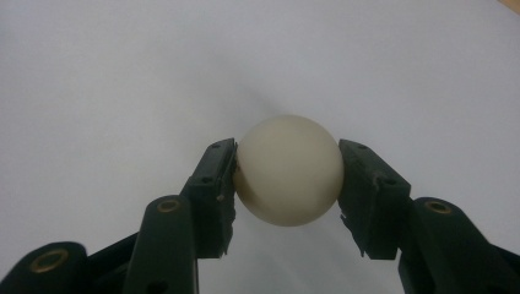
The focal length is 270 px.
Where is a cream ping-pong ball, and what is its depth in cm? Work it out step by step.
Pixel: (287, 177)
Opposite edges: (288, 115), (288, 226)
Apparent size = 226 - 115 = 111 px
Actual size ≈ 3.9 cm
Distance = focal length · actual size / apparent size = 270 · 3.9 / 111 = 9.5 cm
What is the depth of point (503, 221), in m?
0.21
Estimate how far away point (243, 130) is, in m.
0.21
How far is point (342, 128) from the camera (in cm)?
22.0
